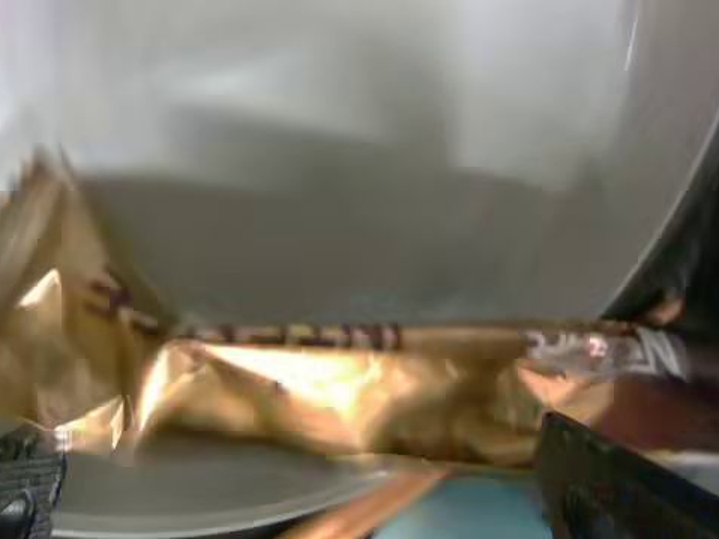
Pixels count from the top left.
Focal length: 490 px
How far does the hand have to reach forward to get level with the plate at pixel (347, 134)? 3 cm
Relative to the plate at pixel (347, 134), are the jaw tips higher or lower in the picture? lower
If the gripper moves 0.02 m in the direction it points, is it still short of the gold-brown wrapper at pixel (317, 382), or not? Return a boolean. false
